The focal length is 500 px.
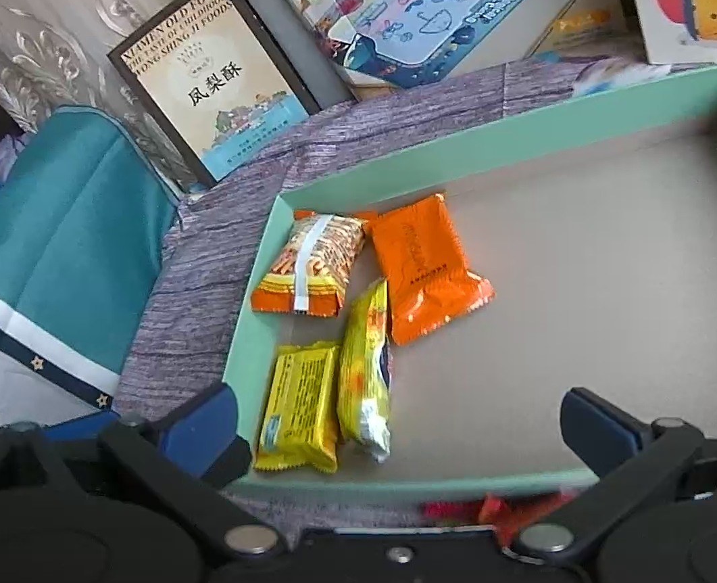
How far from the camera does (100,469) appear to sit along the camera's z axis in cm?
7.8

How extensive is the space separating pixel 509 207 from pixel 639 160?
0.10 m

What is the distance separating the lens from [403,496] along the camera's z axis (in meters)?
0.23

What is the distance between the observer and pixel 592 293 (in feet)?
0.90

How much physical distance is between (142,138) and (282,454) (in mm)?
479

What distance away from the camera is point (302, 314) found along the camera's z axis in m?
0.38

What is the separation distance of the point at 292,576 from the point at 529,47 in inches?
19.66

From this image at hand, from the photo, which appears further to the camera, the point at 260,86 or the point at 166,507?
the point at 260,86

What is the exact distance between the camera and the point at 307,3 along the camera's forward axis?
0.44 m

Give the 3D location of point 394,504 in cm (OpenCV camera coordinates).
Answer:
(1.8, 11.4, 25.2)

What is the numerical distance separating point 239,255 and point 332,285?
0.607ft

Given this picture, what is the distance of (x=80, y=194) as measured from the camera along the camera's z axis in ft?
1.72

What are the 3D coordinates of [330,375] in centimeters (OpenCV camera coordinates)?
(-1.8, 5.3, 32.0)

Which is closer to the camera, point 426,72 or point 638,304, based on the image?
point 638,304

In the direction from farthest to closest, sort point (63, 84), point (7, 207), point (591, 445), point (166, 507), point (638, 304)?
1. point (63, 84)
2. point (7, 207)
3. point (638, 304)
4. point (591, 445)
5. point (166, 507)

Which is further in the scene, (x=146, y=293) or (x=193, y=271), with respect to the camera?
(x=146, y=293)

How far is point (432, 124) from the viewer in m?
0.45

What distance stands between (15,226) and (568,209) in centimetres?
54.4

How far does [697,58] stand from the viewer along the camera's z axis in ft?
1.04

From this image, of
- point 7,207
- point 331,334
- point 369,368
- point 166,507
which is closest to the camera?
point 166,507

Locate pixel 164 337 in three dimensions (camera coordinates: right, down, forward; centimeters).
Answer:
(-20.2, 4.8, 49.7)

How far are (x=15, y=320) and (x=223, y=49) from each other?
37.2cm

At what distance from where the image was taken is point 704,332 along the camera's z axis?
0.22 metres
